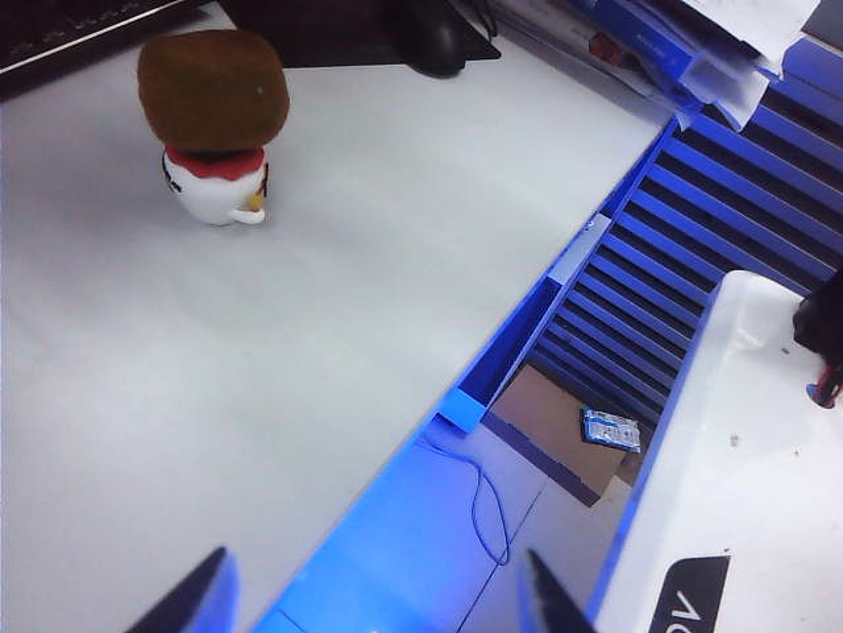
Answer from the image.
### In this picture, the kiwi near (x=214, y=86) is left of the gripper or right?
left

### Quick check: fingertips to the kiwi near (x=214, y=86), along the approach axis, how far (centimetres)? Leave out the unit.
23.1

